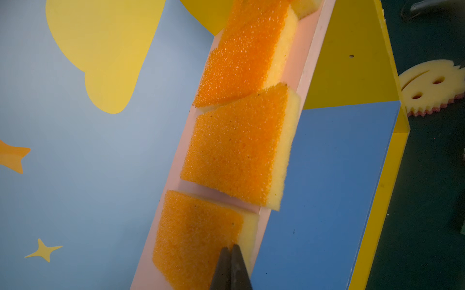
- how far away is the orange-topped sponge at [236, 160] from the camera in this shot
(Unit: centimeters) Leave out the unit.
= 11.6
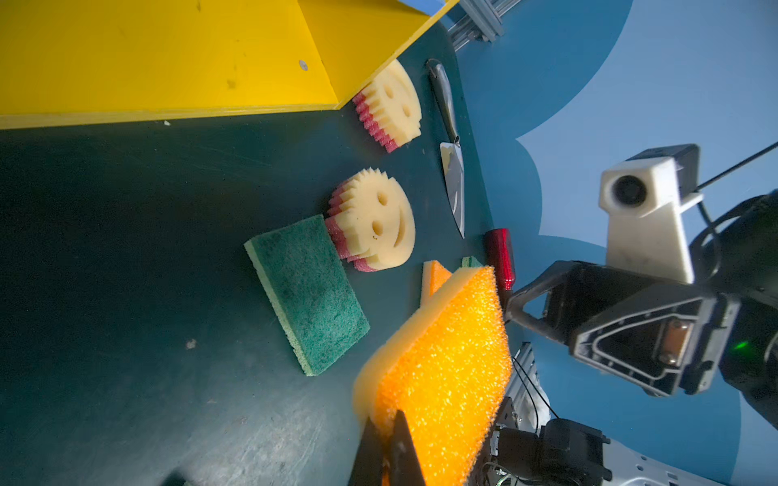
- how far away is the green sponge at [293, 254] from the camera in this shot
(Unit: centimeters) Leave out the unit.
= 22.1
